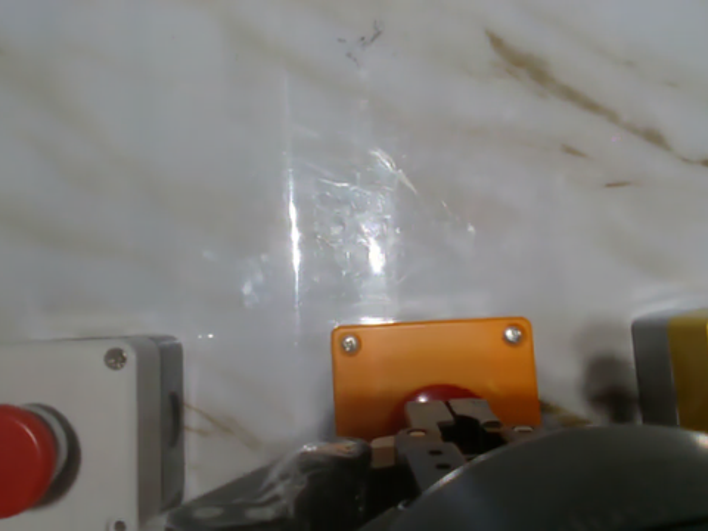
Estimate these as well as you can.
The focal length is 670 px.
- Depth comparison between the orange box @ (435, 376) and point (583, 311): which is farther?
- point (583, 311)
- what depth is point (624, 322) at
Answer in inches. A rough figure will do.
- approx. 12 in
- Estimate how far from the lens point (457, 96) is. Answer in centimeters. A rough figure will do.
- approx. 31 cm
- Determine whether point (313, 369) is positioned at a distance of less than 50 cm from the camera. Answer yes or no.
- yes
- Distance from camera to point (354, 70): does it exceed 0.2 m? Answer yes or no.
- yes
